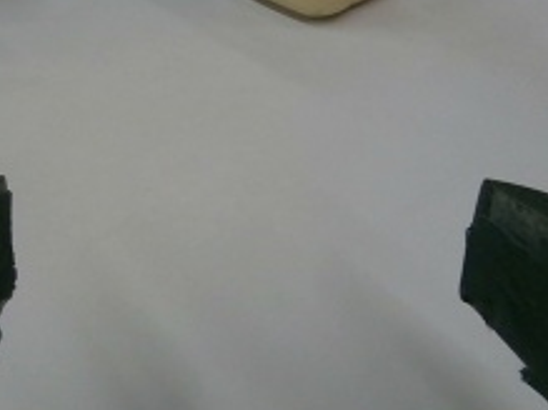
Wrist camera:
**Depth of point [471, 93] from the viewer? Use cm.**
27.9

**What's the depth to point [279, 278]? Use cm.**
19.8

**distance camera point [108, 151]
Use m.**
0.238

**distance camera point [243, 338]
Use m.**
0.181

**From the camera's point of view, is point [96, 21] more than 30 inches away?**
no

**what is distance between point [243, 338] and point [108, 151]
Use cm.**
11.0

